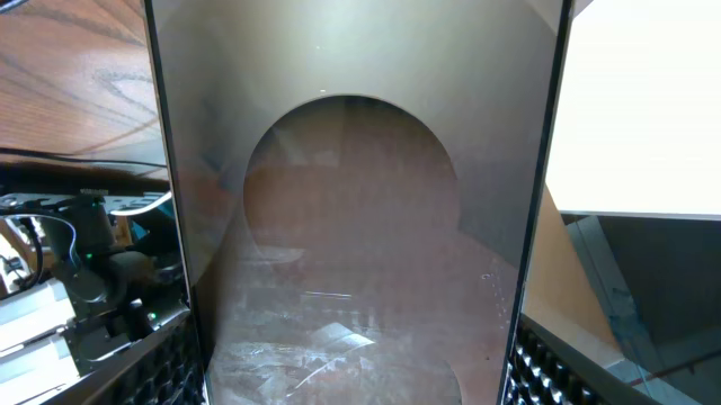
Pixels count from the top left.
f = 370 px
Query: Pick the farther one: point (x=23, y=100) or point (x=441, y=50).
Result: point (x=23, y=100)
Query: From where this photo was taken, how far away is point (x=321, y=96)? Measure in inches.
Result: 3.1
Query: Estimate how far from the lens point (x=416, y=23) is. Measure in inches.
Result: 2.9
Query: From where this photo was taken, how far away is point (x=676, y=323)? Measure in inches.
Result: 32.1
